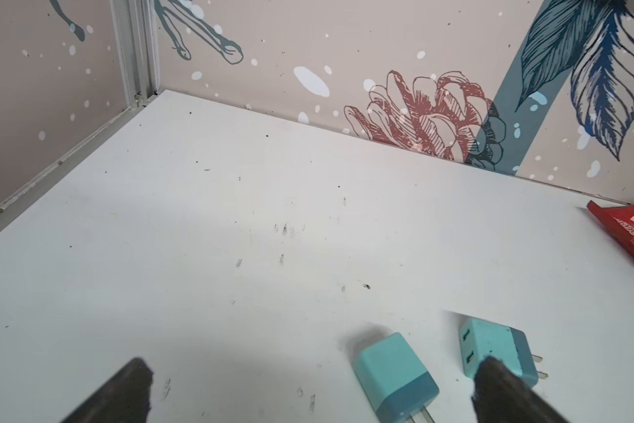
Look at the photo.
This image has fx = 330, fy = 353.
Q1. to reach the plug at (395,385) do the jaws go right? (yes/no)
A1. Yes.

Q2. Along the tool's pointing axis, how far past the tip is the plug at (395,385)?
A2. 7.9 cm.

